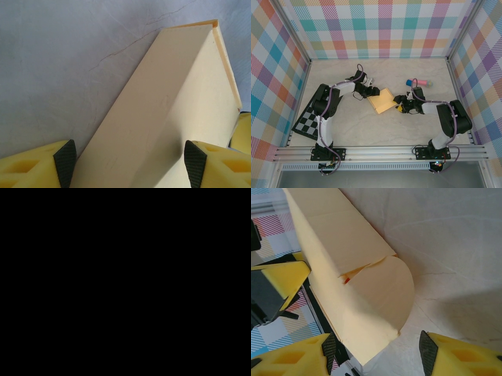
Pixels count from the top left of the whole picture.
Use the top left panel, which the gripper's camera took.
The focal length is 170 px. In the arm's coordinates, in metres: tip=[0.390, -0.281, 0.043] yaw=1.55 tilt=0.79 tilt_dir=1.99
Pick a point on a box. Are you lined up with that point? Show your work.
Box: at (173, 103)
Going straight down, the gripper lands at: (130, 149)
Error right in the image: about 0.014 m
Error up in the image: about 0.027 m
Image right, in the arm's axes = (cos(yaw), sin(yaw)) = (cos(1.55), sin(1.55)) = (0.021, 1.000)
Image up, in the arm's axes = (-sin(yaw), cos(yaw)) = (-1.000, 0.021)
Move = error right * image right + error up * image up = 0.014 * (0.021, 1.000) + 0.027 * (-1.000, 0.021) = (-0.027, 0.015) m
Target = tip + move = (0.390, -0.281) + (-0.027, 0.015) = (0.363, -0.266) m
Length of the move = sqrt((-0.027)^2 + 0.015^2) = 0.031 m
Lined up (within 0.02 m)? 0.031 >= 0.02, so no
